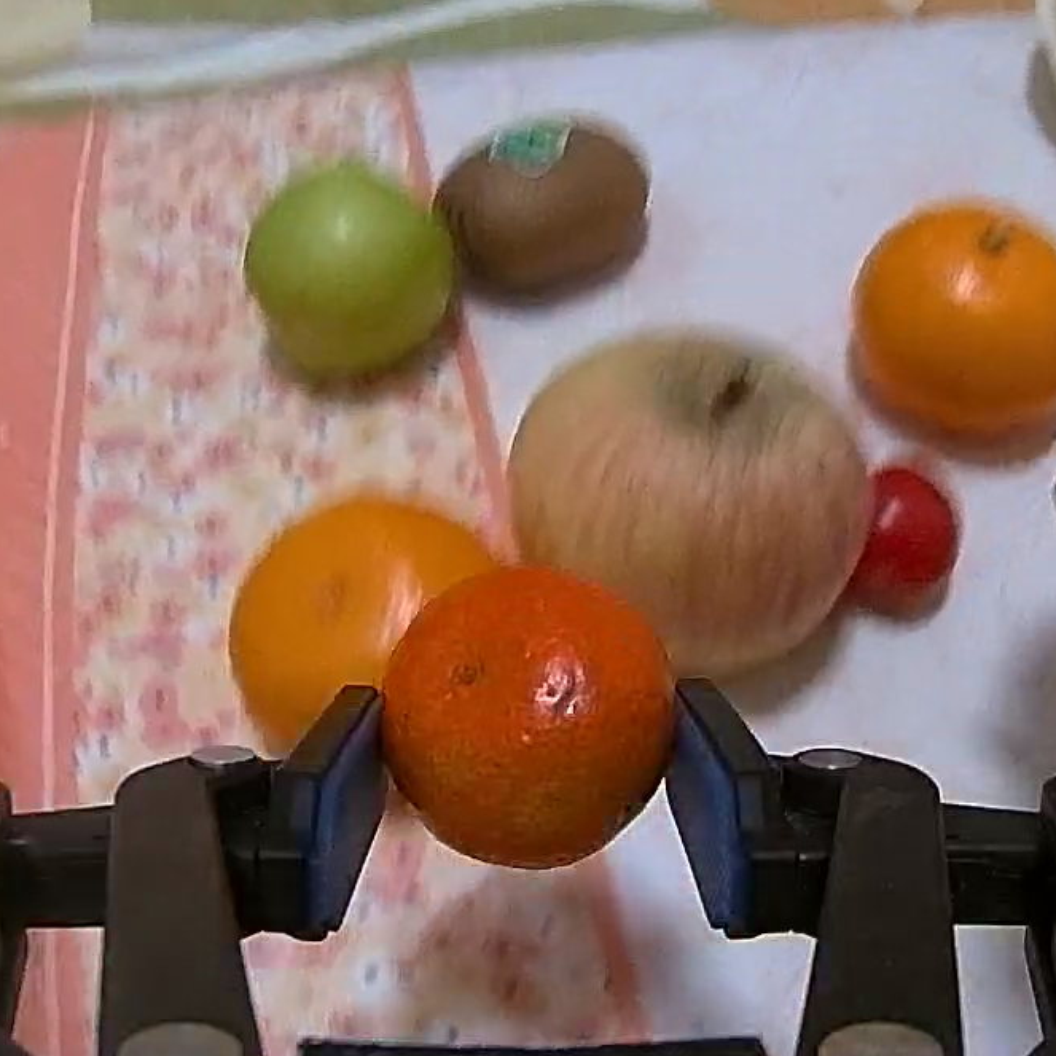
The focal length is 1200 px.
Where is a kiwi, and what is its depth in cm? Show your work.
Location: (537, 211)
Edges: (518, 122), (574, 283)
Span in pixels = √((574 − 518)² + (283 − 122)²) = 170 px
Actual span ≈ 4.7 cm
Distance = focal length × actual span ÷ span in pixels = 1200 × 4.7 ÷ 170 = 33.2 cm
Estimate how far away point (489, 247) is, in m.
0.310
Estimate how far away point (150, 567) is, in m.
0.273
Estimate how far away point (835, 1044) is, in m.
0.063
